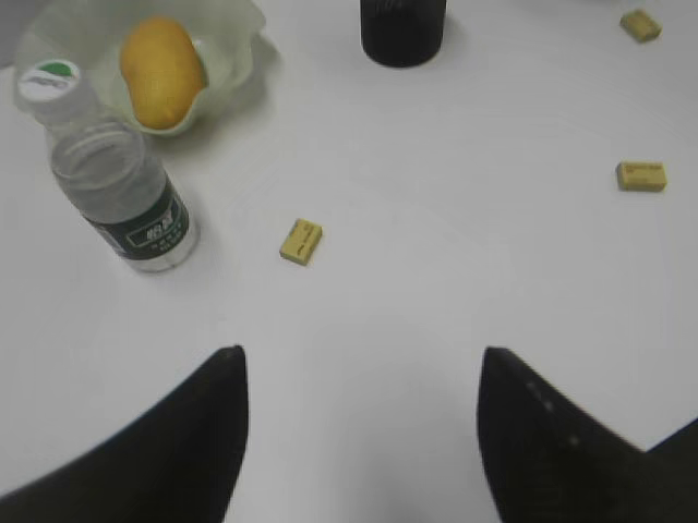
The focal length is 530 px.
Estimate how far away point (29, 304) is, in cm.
39.9
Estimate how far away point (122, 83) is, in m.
0.496
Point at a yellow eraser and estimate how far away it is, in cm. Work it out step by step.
Position in the image: (299, 245)
Edges: (291, 261), (311, 222)
Span in the image = √((311 − 291)² + (261 − 222)²) = 44 px
Actual span ≈ 3.4 cm
Depth = focal length × actual span ÷ span in the image = 530 × 3.4 ÷ 44 = 41.0 cm
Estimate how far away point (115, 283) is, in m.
0.404
